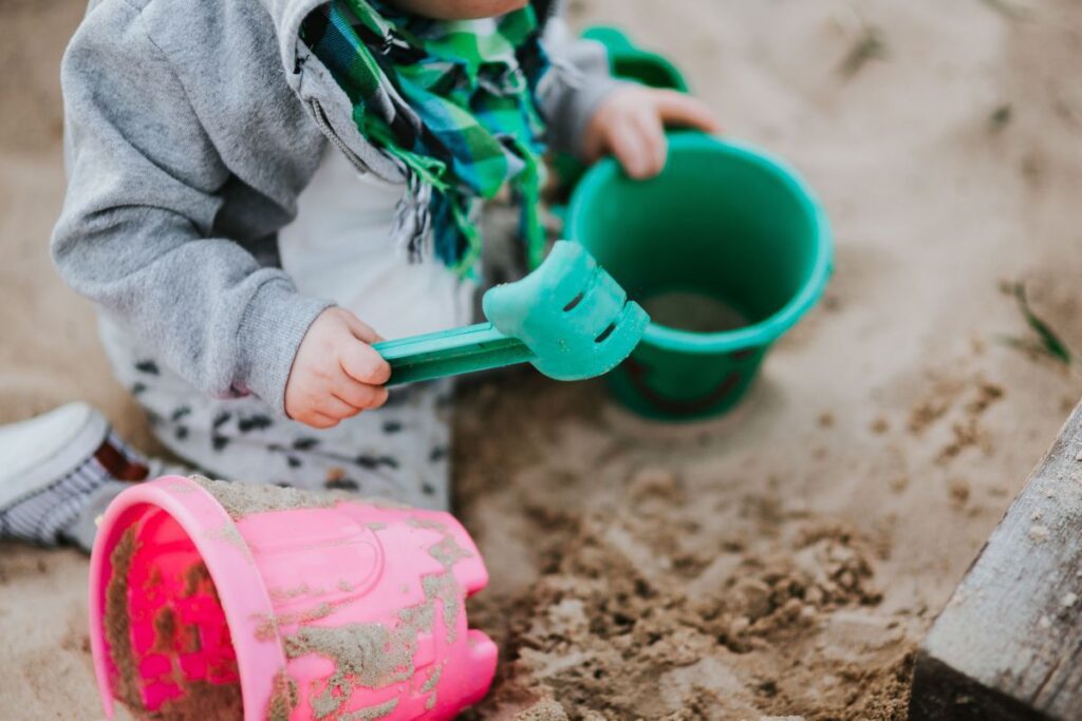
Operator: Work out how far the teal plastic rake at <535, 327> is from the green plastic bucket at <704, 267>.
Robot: 37.9 centimeters or so.
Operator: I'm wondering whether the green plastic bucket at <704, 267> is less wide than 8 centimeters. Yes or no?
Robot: no
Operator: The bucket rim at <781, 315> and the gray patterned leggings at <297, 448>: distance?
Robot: 30.3 centimeters
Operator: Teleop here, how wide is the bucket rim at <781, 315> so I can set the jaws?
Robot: Something like 15.4 centimeters.
